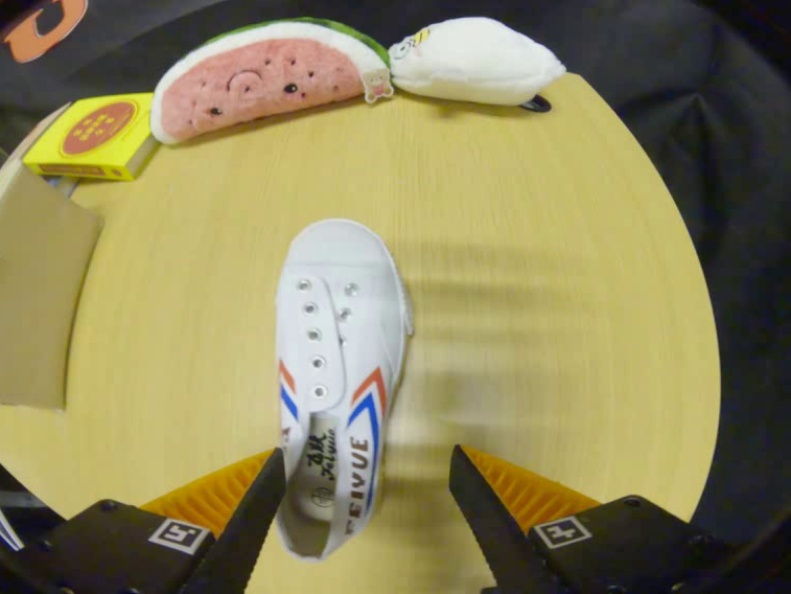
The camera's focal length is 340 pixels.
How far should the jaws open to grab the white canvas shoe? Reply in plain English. I'd estimate 6.9 centimetres.
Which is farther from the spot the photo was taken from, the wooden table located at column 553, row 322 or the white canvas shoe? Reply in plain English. I think the wooden table.
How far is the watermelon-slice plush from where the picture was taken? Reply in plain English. Roughly 25.9 centimetres.
